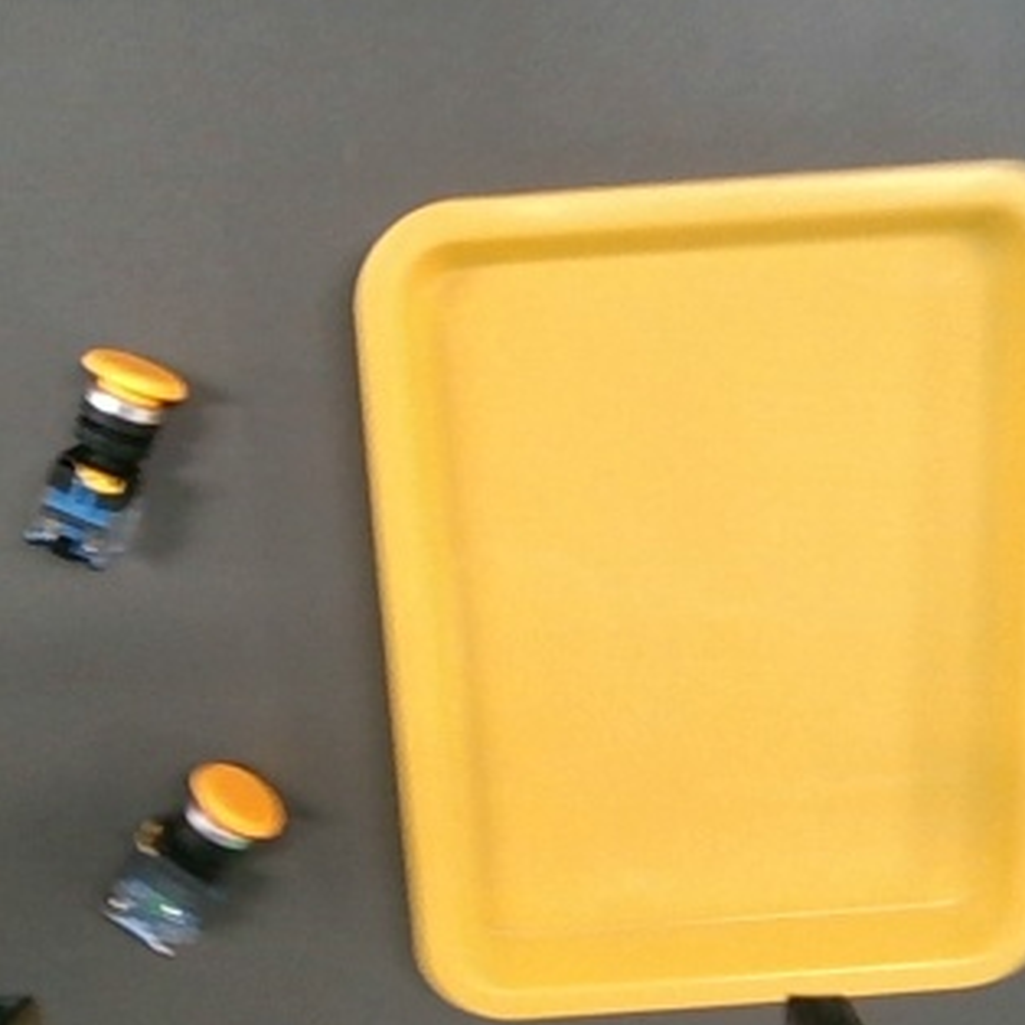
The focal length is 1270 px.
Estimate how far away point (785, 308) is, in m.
0.486
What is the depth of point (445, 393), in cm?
49.3
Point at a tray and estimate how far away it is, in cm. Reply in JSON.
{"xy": [723, 576], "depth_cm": 51.4}
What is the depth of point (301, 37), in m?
0.461
